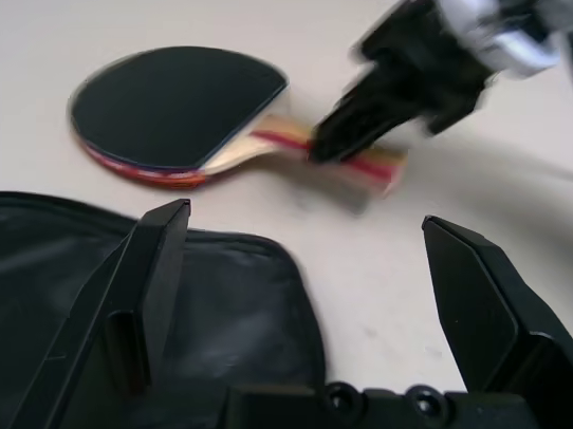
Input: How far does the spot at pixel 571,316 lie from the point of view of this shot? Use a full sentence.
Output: The camera is separated from the spot at pixel 571,316 by 27.2 centimeters.
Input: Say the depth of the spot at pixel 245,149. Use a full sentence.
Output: The spot at pixel 245,149 is at a depth of 30.4 centimeters.
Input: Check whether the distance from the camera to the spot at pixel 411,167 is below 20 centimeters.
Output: No
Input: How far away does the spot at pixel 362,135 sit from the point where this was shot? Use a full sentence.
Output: Along the camera's viewing axis, the spot at pixel 362,135 is 23.9 centimeters out.
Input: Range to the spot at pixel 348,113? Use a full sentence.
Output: Seen from the camera, the spot at pixel 348,113 lies at a depth of 23.3 centimeters.
